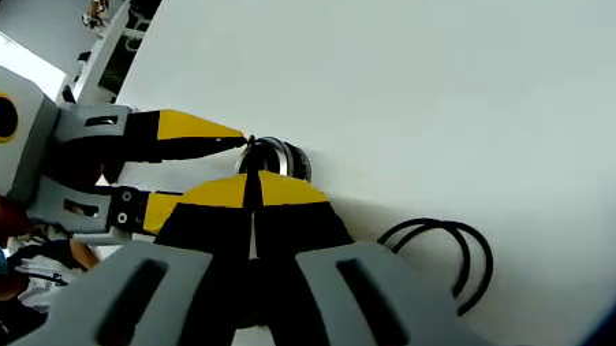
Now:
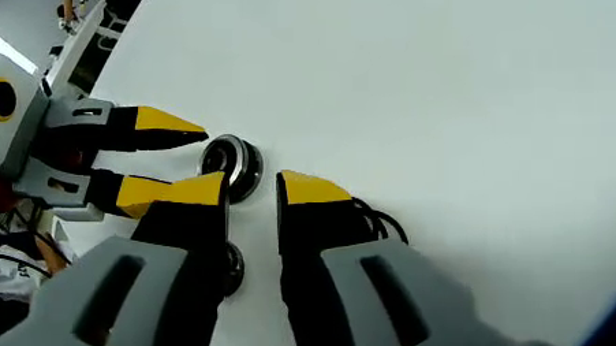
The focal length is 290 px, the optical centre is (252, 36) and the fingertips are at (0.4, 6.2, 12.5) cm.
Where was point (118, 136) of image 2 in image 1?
[137, 148]
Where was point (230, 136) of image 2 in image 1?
[268, 138]
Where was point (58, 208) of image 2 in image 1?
[79, 235]
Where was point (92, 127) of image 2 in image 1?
[108, 139]
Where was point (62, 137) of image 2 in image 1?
[75, 152]
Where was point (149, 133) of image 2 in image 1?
[174, 142]
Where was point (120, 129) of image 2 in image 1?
[139, 140]
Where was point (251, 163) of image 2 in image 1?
[298, 167]
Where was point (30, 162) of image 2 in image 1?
[42, 183]
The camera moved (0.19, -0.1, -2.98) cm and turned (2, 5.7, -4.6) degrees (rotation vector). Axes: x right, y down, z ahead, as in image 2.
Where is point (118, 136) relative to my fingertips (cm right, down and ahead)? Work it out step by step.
Match in image 1: (137, 148)
Lens distortion: too large to triangulate
Depth by eye: about 17.1 cm
Right of the camera: about -9.0 cm
Down from the camera: about 6.6 cm
From the fingertips = (right, down, depth) - fingertips = (-9.0, 6.6, 17.1) - (0.4, 6.2, 12.5) = (-9.4, 0.4, 4.6) cm
Between the fingers? no
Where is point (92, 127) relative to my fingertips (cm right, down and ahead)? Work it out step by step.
Match in image 1: (108, 139)
Lens distortion: too large to triangulate
Depth by eye: about 16.9 cm
Right of the camera: about -10.9 cm
Down from the camera: about 6.2 cm
From the fingertips = (right, down, depth) - fingertips = (-10.9, 6.2, 16.9) - (0.4, 6.2, 12.5) = (-11.3, 0.0, 4.4) cm
Between the fingers? no
